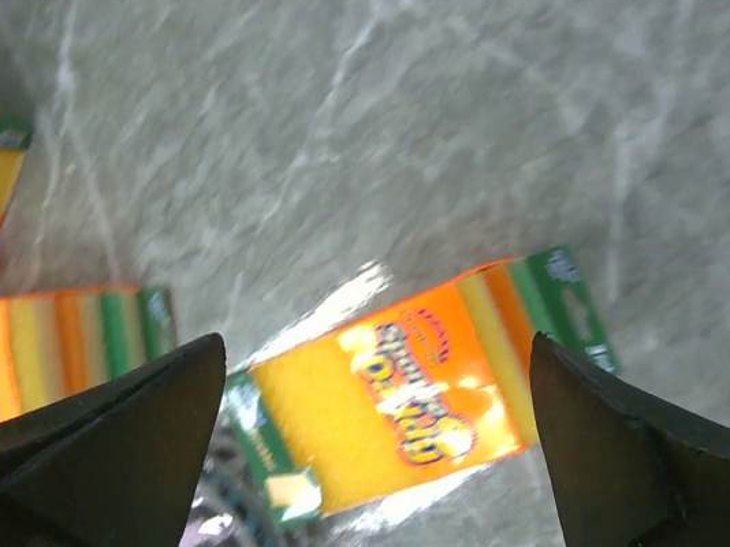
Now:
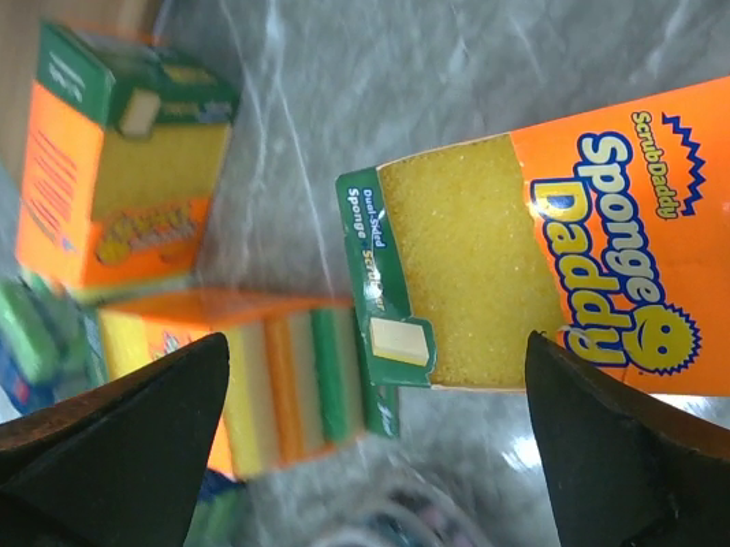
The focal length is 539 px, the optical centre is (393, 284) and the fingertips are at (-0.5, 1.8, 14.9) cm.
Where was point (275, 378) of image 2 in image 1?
[65, 344]
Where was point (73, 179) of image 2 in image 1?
out of view
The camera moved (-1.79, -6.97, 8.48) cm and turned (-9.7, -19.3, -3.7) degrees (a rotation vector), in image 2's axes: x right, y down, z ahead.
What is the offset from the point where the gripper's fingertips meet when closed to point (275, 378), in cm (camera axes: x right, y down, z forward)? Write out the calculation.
Same point in image 1: (65, 344)
Lens distortion: small
With the camera's turn undone = (65, 344) rotated by (9.7, 19.3, 3.7) degrees = (279, 237)
Parallax in y = 237 − 378 = -141 px
Pixels from centre = 237 − 284 = -47 px
Depth = (focal length × move down − pixels from centre × move ahead) ÷ parallax = (539 × (-6.97) − (-47) × 8.48) ÷ (-141) = (-3756.83 − (-398.56)) ÷ (-141) = -3358.27 ÷ (-141) = 23.8 cm
Right of the camera = (x − centre x) × depth ÷ focal length = (275 − 393) × 23.8 ÷ 539 = -5.2 cm
Down from the camera = (y − centre y) × depth ÷ focal length = (378 − 284) × 23.8 ÷ 539 = 4.2 cm
From the fingertips = (right, down, depth) − fingertips = (-5.2, 4.2, 23.8) − (-0.5, 1.8, 14.9) = (-4.7, 2.4, 8.9) cm
Between the fingers? no
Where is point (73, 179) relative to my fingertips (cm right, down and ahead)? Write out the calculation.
Same point in image 1: out of view, so can't triangulate
Estimated depth ≈ 25.7 cm
Right of the camera ≈ -15.5 cm
Down from the camera ≈ -5.0 cm
From the fingertips = (right, down, depth) − fingertips = (-15.5, -5.0, 25.7) − (-0.5, 1.8, 14.9) = (-15.0, -6.8, 10.8) cm
Between the fingers? no
